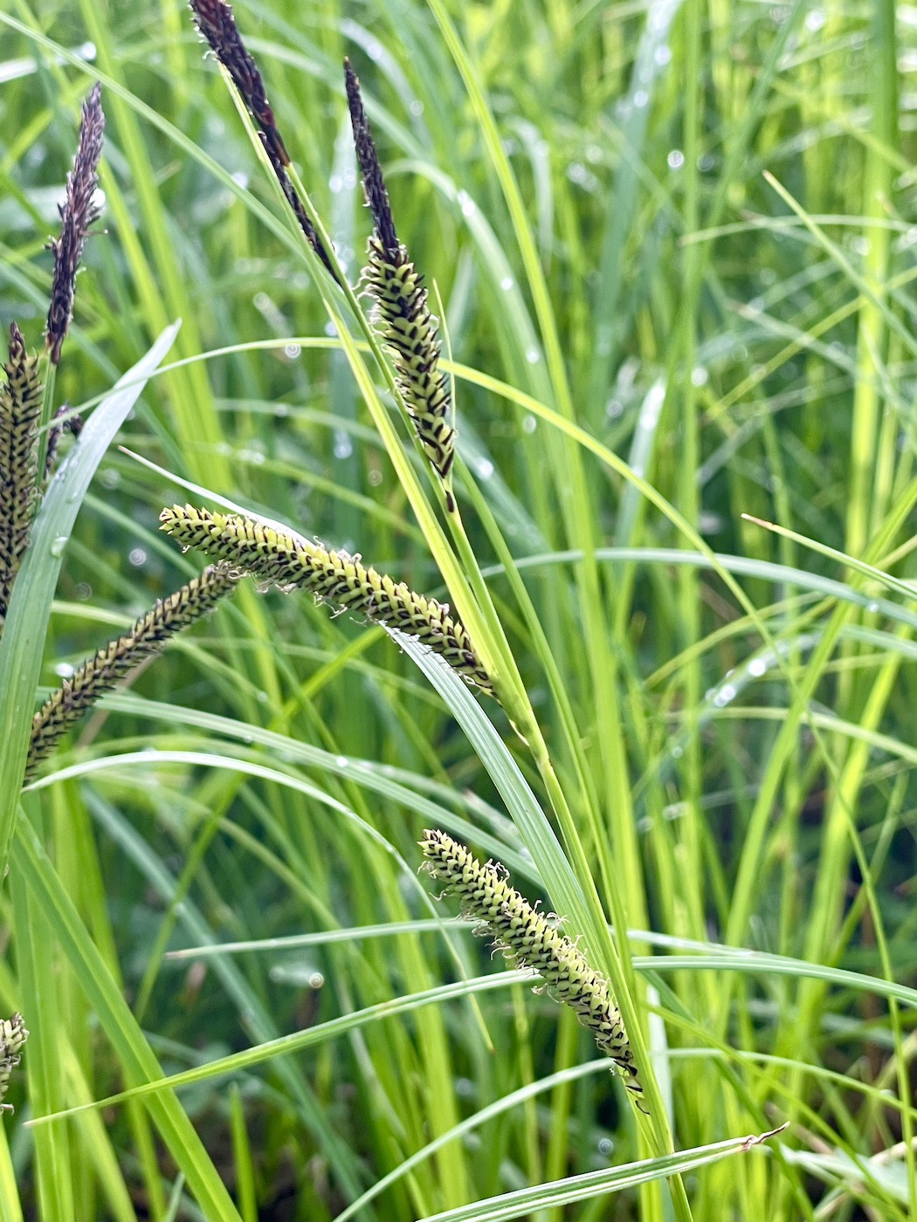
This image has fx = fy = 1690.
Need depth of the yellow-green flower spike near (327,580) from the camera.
16.1 centimeters.

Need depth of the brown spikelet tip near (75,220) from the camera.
17.9 centimeters.

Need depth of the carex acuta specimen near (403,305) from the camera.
15.8 centimeters.

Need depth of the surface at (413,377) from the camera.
16.1 centimeters.

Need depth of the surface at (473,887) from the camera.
16.4 centimeters.

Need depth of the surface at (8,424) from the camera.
17.5 centimeters.

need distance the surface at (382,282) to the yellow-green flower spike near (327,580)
2.9 centimeters.

